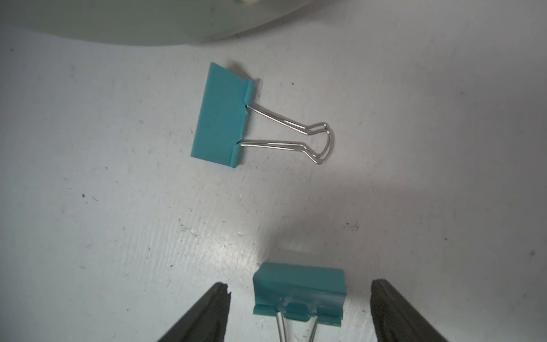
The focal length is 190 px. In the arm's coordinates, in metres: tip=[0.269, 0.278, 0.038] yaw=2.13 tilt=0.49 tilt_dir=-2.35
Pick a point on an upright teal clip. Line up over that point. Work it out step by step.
Upright teal clip: at (298, 293)
Going straight down, the gripper lands at: (293, 285)
Offset right in the picture ≈ 0.002 m
Offset up in the picture ≈ -0.004 m
Picture right, in the arm's axes = (cos(yaw), sin(yaw)) = (cos(2.13), sin(2.13)) = (-0.531, 0.848)
Picture up, in the arm's axes = (-sin(yaw), cos(yaw)) = (-0.848, -0.531)
Move = offset right × picture right + offset up × picture up = 0.002 × (-0.531, 0.848) + (-0.004) × (-0.848, -0.531) = (0.002, 0.004) m
New position = tip + move = (0.269, 0.278) + (0.002, 0.004) = (0.271, 0.282) m
Distance to move = √(0.002² + 0.004²) = 0.004 m
Lined up before moving (within 0.02 m)? 0.004 < 0.02, so yes
